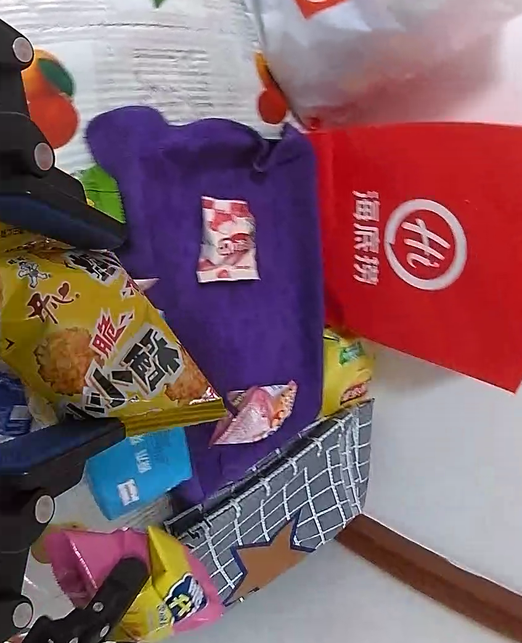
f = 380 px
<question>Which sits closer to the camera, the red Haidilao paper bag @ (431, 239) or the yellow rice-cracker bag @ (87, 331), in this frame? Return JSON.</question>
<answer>{"result": "yellow rice-cracker bag"}</answer>
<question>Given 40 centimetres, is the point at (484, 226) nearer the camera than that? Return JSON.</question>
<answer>{"result": true}</answer>
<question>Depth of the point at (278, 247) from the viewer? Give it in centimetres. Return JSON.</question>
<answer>{"result_cm": 40.3}</answer>
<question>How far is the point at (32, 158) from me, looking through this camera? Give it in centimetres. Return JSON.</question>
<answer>{"result_cm": 6.3}</answer>
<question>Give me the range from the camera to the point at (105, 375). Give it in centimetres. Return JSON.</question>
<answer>{"result_cm": 9.5}</answer>
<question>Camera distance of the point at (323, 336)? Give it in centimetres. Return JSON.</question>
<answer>{"result_cm": 44.5}</answer>
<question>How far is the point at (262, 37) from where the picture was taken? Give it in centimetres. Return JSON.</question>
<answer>{"result_cm": 31.3}</answer>
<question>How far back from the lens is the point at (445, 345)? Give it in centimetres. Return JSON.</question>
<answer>{"result_cm": 33.6}</answer>
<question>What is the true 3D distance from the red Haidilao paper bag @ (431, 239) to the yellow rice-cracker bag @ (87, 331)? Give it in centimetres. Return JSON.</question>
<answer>{"result_cm": 31.6}</answer>
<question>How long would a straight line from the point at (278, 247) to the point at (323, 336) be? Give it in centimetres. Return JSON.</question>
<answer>{"result_cm": 11.9}</answer>
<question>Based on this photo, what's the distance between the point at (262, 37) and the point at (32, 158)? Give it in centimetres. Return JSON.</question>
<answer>{"result_cm": 36.4}</answer>
